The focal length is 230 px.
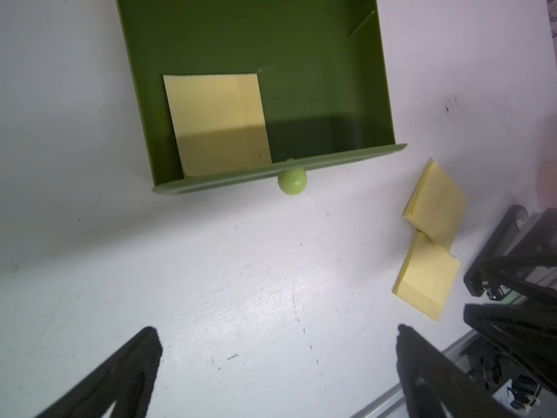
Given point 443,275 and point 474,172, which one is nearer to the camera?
point 443,275

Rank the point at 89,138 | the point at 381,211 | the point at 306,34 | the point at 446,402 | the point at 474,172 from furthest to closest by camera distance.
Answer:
the point at 474,172 → the point at 381,211 → the point at 306,34 → the point at 89,138 → the point at 446,402

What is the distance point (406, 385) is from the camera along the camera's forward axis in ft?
0.28

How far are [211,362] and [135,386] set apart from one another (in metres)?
0.14

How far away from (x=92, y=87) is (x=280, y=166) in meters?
0.16

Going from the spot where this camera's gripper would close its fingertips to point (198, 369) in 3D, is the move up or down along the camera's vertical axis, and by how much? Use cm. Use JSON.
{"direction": "down", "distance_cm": 7.9}

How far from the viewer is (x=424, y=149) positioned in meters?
0.28

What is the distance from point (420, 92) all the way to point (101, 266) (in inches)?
14.57

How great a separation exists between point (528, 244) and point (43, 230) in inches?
19.55

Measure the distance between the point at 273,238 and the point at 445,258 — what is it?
228 millimetres

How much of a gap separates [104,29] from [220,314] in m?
0.23

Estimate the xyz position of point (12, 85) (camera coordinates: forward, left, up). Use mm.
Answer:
(164, 184, 80)

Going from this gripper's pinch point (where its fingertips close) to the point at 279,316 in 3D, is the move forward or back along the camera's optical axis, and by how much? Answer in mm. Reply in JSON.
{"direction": "forward", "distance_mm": 129}

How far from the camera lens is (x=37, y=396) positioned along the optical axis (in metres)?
0.17

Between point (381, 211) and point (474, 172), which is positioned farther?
point (474, 172)

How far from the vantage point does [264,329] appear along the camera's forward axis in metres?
0.22

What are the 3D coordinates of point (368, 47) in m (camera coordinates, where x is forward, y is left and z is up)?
(0.210, -0.082, 0.138)

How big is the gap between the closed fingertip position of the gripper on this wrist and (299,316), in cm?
14.6

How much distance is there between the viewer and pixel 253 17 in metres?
0.21

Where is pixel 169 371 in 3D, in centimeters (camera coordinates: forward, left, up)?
(19.5, 9.0, -12.4)

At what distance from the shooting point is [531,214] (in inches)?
12.92

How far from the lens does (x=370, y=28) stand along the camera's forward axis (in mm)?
203

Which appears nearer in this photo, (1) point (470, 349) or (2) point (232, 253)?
(2) point (232, 253)

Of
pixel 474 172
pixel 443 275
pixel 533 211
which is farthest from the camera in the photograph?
pixel 533 211

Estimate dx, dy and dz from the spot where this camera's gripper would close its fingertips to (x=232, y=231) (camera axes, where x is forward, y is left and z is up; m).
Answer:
(0.116, 0.044, 0.031)

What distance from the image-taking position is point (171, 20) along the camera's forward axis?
0.629 feet

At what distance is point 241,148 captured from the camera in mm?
206
